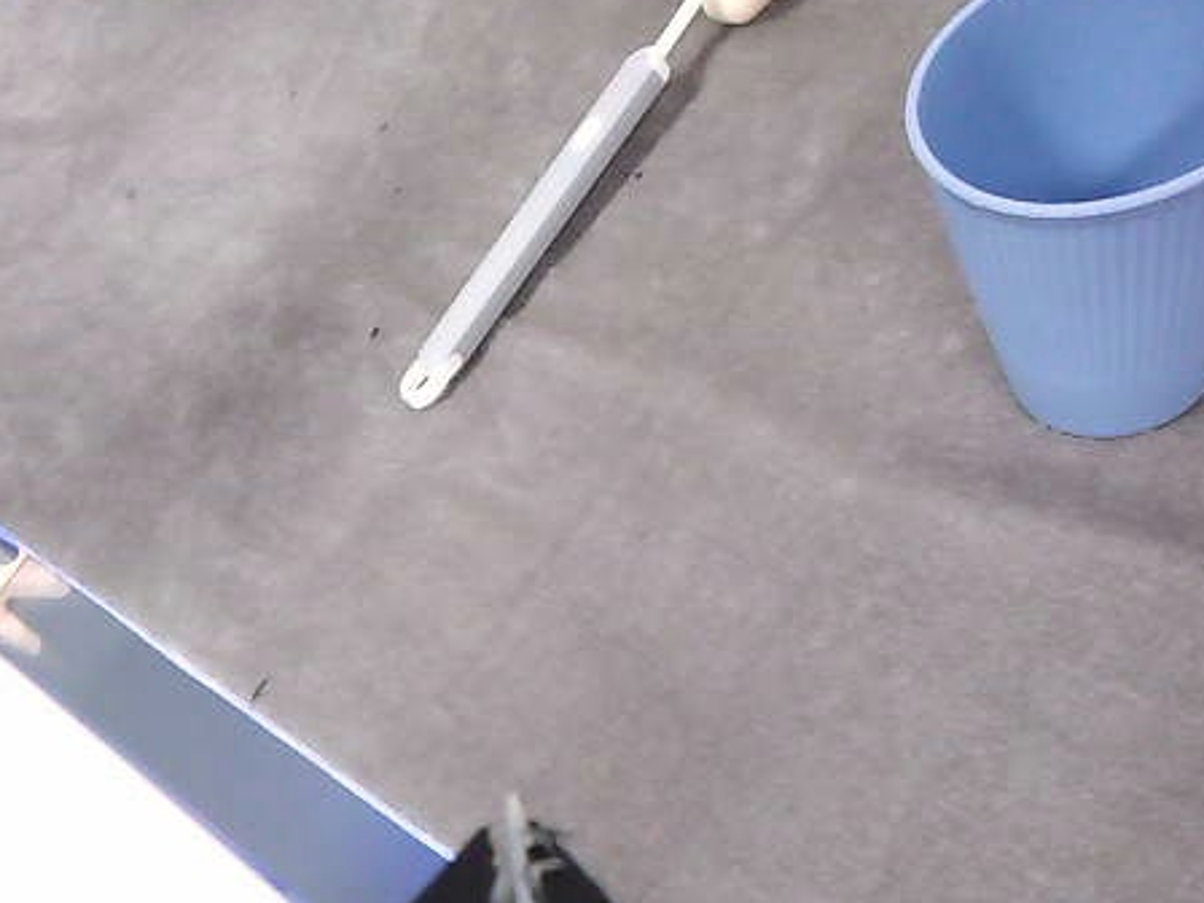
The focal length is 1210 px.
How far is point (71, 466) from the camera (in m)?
0.537
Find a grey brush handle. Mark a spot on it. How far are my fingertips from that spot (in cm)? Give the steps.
Where the fingertips would meet: at (512, 858), depth ≈ 13.4 cm
Grey brush handle: at (643, 76), depth ≈ 47.4 cm
Forward = object depth - fingertip depth = 47.4 - 13.4 = 34.0 cm
Right of the fingertips ≈ 5.1 cm
Down from the fingertips ≈ -24.0 cm
Distance = √(forward² + right² + down²) = √(34.0² + 5.1² + (-24.0)²) = 41.9 cm
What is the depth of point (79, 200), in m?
0.628
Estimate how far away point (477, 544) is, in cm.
42.4
